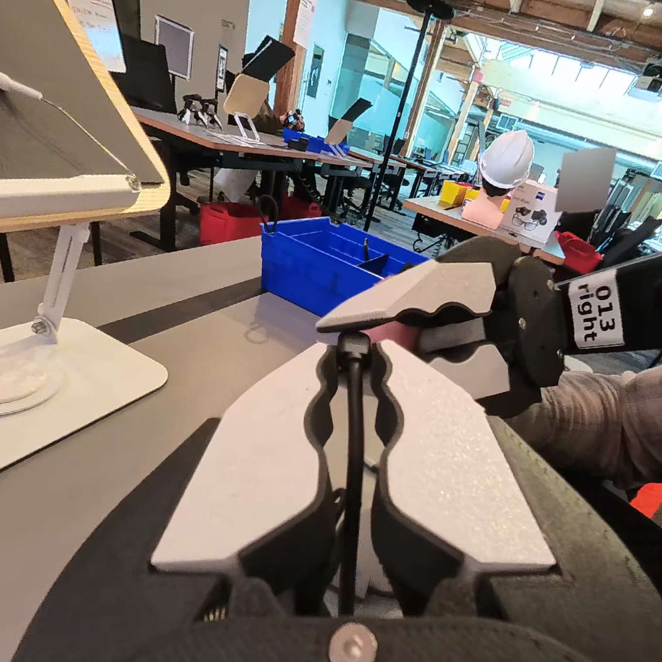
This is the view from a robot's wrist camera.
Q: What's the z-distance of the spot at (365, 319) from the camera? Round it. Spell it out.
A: Fifteen centimetres.
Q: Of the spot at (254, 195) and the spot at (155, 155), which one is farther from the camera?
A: The spot at (254, 195).
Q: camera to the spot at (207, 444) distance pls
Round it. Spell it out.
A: Eight centimetres.
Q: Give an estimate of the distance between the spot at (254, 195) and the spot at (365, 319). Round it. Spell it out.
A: Four hundred thirteen centimetres.
